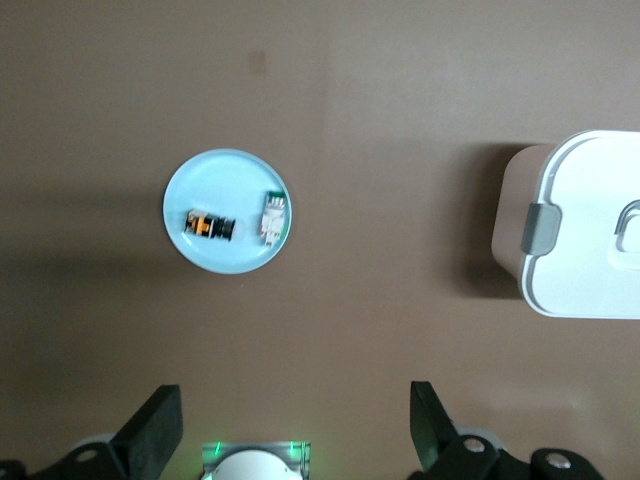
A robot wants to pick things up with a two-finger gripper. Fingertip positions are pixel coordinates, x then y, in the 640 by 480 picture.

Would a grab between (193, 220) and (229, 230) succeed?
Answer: No

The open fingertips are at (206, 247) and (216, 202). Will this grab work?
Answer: Yes

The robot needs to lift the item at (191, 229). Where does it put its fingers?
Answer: [[208, 242], [215, 207]]

